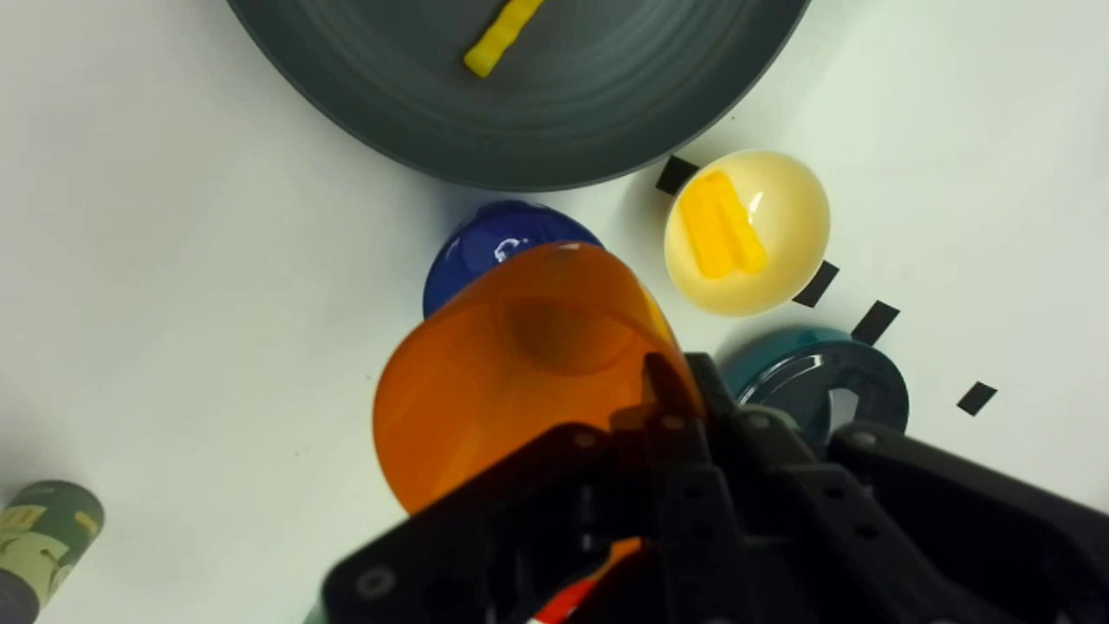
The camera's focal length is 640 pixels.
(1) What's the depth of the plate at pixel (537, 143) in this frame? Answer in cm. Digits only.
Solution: 29
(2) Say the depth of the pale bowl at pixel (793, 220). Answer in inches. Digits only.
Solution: 13
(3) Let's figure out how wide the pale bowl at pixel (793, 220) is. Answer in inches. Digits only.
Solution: 3
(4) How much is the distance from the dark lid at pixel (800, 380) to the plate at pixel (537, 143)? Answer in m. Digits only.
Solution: 0.19
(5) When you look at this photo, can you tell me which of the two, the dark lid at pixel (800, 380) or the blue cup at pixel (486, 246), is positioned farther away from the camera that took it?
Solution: dark lid
